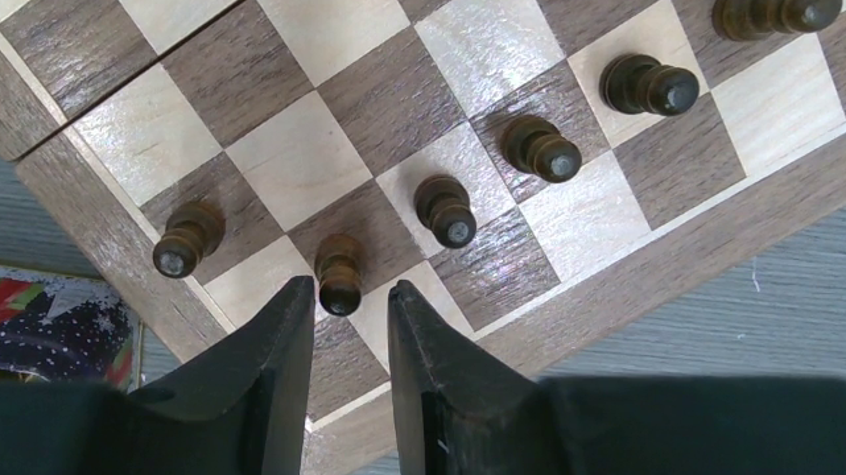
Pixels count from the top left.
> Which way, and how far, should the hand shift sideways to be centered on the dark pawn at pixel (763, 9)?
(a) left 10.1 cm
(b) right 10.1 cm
(b)
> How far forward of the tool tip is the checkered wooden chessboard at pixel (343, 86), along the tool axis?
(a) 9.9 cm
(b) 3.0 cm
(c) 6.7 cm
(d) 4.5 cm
(d)
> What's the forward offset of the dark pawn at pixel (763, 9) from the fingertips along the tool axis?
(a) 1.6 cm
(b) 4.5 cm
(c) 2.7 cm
(b)
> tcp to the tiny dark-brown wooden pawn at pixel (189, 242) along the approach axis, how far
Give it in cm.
0.6 cm.
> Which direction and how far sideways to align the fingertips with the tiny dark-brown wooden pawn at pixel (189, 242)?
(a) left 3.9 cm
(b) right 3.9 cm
(a)
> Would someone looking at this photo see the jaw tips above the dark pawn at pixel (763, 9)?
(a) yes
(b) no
(b)
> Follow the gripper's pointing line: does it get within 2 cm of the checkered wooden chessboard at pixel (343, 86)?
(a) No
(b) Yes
(a)
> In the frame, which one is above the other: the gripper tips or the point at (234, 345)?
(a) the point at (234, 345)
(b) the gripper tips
(b)
